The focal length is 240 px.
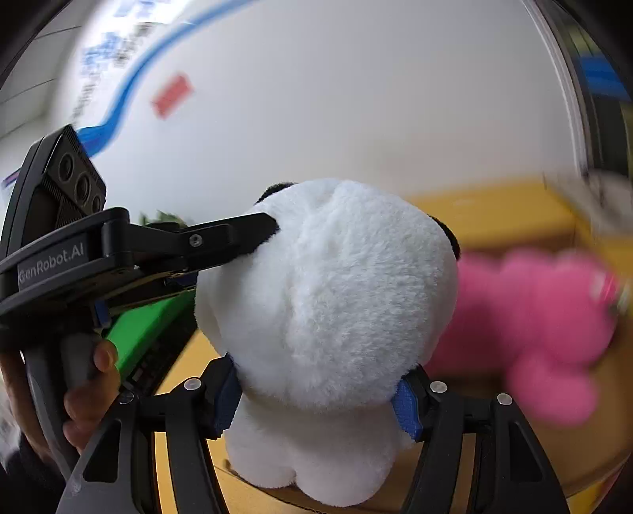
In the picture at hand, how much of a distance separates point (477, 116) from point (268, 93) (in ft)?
2.149

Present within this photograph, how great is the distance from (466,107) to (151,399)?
0.848 meters

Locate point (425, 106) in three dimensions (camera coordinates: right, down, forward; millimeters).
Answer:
(324, -481, 529)

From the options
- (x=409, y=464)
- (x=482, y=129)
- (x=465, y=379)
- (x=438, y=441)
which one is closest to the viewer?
(x=438, y=441)

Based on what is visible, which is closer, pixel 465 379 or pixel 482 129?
pixel 465 379

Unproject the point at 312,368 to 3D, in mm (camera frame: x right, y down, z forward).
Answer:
(0, 37, 89)

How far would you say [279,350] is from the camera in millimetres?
94

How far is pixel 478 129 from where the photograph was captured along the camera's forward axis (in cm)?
51.0

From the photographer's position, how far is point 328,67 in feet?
1.730

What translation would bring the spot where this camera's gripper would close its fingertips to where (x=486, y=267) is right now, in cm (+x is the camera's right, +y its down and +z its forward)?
(18.7, -4.2, 8.7)

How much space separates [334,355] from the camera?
3.44 inches

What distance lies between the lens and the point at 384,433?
98 millimetres

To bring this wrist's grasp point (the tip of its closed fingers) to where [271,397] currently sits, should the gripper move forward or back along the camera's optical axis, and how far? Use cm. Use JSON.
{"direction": "back", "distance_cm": 3.2}

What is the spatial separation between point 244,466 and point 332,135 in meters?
0.784

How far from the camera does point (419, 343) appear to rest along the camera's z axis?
0.299 ft

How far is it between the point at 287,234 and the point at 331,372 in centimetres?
6.0

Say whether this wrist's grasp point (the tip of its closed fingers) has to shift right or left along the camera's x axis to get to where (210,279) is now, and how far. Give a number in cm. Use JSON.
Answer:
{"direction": "left", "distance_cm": 5.2}

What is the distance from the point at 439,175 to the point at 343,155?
311 mm

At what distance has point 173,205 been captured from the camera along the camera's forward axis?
990mm

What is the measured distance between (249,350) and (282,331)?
2.0 cm

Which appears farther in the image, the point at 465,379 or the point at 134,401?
the point at 465,379

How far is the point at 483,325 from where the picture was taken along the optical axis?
187mm

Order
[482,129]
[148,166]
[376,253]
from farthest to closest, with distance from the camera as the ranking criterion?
[148,166] → [482,129] → [376,253]

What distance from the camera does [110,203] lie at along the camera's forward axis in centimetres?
111.6

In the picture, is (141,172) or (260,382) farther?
(141,172)

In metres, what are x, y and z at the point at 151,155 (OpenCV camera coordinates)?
(-0.756, -0.547, 0.848)

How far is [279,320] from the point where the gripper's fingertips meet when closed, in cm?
4.2
